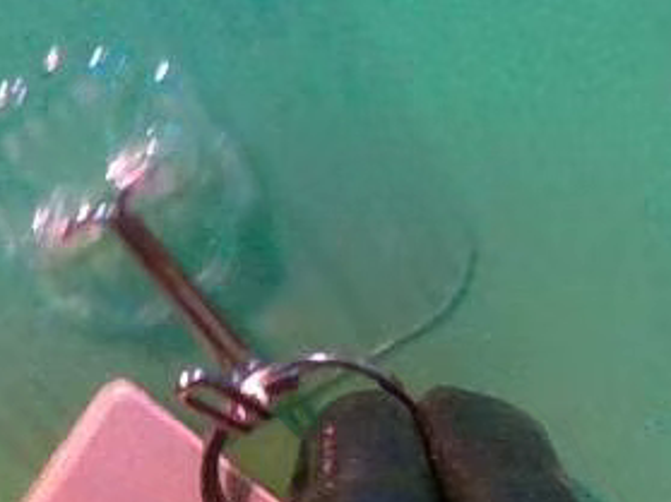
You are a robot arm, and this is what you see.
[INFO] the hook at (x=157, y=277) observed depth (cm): 10
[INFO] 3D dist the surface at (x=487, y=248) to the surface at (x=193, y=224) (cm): 3
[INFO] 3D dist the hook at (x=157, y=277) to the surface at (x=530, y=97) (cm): 4
